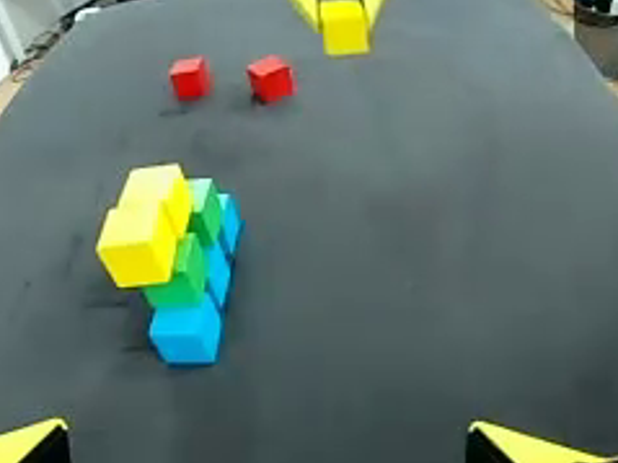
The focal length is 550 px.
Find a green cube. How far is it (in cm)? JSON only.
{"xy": [184, 290], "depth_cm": 29.1}
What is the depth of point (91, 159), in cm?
50.0
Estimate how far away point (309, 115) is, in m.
0.475
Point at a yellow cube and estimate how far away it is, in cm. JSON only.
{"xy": [140, 244], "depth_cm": 26.2}
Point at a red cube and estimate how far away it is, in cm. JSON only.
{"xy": [192, 78], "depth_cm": 52.4}
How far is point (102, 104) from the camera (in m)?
0.581
